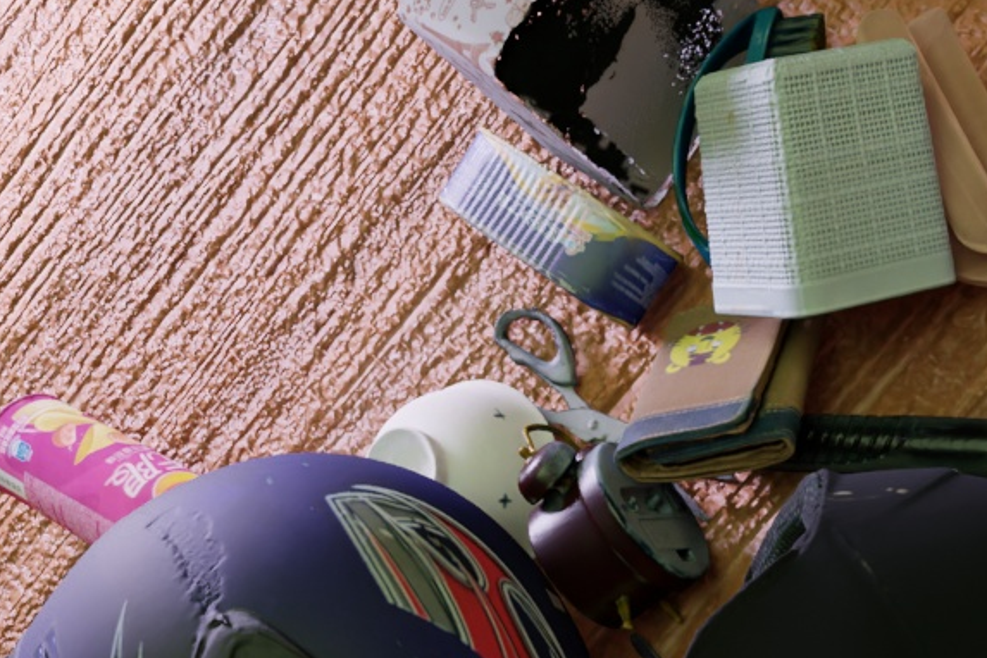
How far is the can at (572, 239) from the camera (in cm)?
84.8
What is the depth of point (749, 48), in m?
0.78
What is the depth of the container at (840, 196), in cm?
72.5
